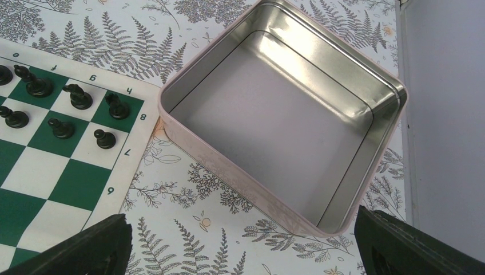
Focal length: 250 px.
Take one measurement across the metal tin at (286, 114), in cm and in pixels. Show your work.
Physical span ≈ 18.6 cm
Opposite edges: (200, 54), (372, 175)
Apparent span = √((372 - 200)² + (175 - 54)²) = 210 px
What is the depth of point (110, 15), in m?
0.274
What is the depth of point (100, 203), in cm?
20.7
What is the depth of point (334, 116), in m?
0.288
